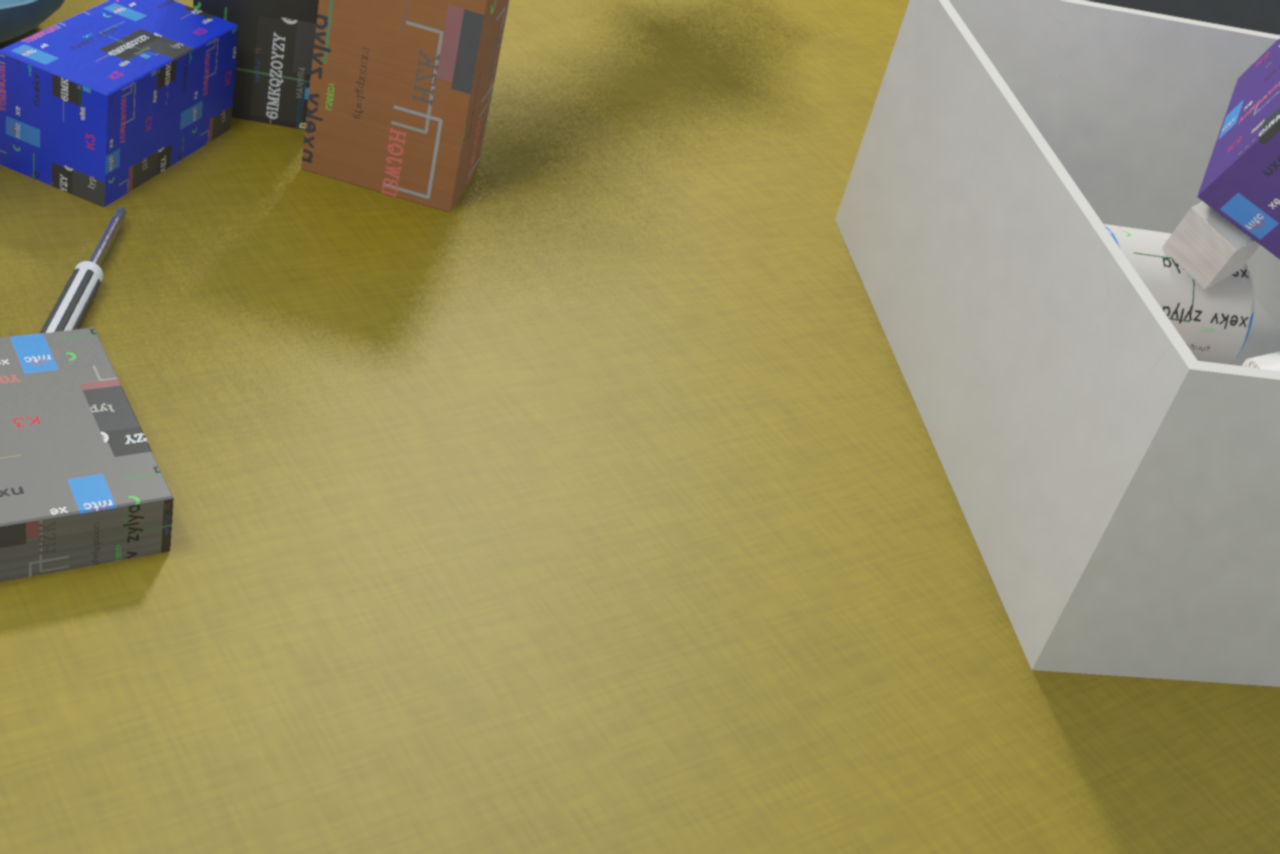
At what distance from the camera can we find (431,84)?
88.4 cm

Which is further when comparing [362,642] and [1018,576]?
[1018,576]

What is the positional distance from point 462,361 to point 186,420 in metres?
0.148

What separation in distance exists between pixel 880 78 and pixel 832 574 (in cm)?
61.3

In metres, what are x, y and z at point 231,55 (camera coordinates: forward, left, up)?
(0.914, 0.236, 0.214)

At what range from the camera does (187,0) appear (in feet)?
3.529

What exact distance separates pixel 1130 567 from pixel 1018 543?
0.068 meters

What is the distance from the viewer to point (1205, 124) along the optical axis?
1.016m

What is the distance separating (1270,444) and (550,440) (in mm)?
328

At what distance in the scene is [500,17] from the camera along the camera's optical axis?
2.972ft

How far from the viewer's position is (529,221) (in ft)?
3.088

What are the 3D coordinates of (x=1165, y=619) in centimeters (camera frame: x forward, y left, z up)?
(71.1, -23.6, -8.6)

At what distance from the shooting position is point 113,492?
63.3cm

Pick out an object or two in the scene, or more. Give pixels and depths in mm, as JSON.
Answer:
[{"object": "screwdriver", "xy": [82, 284], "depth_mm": 767}]

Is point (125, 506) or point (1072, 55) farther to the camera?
point (1072, 55)

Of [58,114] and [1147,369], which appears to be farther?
[58,114]

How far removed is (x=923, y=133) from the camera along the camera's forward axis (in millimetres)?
904

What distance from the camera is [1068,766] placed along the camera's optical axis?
676 millimetres
